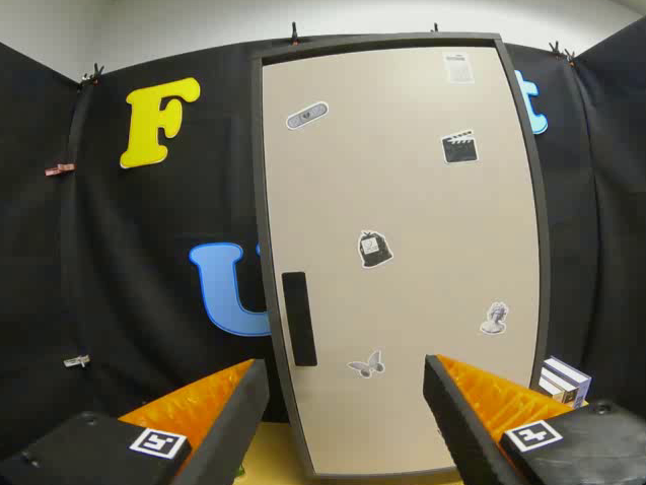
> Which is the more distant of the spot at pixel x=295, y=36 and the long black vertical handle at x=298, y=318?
Of the spot at pixel x=295, y=36 and the long black vertical handle at x=298, y=318, the one farther from the camera is the spot at pixel x=295, y=36.
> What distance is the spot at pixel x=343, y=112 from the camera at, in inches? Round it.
From where the picture was taken, the spot at pixel x=343, y=112 is about 16 inches away.
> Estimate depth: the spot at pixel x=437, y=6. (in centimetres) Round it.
The spot at pixel x=437, y=6 lies at roughly 92 centimetres from the camera.
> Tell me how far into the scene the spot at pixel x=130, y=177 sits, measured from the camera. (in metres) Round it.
From the lens, the spot at pixel x=130, y=177 is about 0.93 metres away.
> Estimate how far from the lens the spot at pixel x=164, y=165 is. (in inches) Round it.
The range from the camera to the spot at pixel x=164, y=165 is 37 inches.
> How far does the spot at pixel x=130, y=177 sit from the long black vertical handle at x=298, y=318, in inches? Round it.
From the long black vertical handle at x=298, y=318 to the spot at pixel x=130, y=177 it is 33 inches.
